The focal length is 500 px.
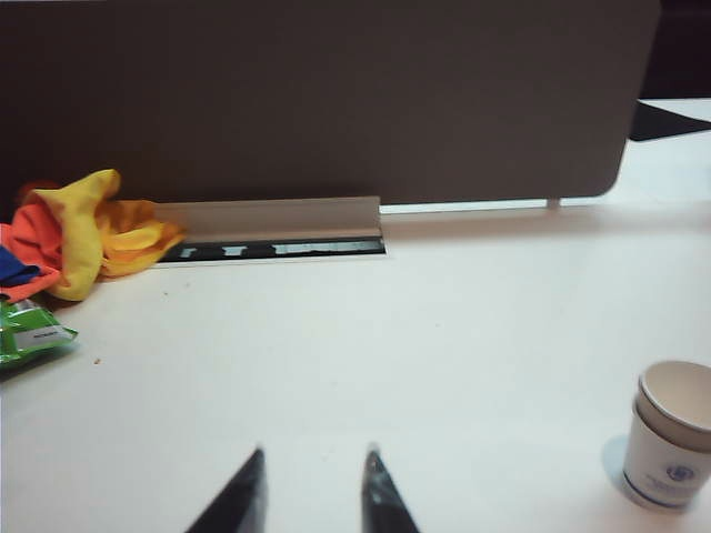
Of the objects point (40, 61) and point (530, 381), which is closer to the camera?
point (530, 381)

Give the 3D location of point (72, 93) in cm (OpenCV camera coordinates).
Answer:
(-41.6, -24.8, 72.1)

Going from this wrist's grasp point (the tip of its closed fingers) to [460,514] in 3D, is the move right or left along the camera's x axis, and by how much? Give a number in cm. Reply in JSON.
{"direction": "right", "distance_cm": 8.6}

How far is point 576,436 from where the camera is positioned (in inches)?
18.71

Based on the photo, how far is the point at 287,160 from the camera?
2.640 ft

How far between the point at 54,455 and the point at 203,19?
55.7cm

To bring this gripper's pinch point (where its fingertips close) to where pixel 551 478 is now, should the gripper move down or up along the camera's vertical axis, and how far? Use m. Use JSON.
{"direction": "down", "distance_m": 0.144}

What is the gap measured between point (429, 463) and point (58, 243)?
56.3 centimetres

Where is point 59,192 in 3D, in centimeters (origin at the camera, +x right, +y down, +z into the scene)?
(-40.7, -10.0, 67.6)

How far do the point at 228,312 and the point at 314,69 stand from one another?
36.8cm

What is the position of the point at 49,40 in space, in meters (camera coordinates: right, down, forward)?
(-0.425, -0.307, 0.680)

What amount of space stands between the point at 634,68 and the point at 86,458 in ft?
2.863

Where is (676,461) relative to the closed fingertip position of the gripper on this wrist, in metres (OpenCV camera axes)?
(0.239, 0.105, 0.278)

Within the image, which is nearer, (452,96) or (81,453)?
(81,453)

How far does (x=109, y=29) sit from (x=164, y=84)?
93mm

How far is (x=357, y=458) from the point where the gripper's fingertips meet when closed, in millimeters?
388

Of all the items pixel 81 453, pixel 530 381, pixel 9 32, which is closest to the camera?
pixel 81 453

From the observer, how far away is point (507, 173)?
85.0 cm

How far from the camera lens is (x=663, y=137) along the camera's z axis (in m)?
1.244

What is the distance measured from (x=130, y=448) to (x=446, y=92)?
62.4 centimetres

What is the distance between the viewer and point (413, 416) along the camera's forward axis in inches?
19.69

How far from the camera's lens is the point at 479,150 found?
0.822 m

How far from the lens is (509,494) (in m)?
0.424

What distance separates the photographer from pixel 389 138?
31.41 inches

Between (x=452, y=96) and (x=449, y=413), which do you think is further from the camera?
(x=452, y=96)

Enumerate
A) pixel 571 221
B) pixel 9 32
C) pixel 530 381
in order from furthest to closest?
pixel 571 221 > pixel 9 32 > pixel 530 381

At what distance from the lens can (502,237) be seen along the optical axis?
819 millimetres
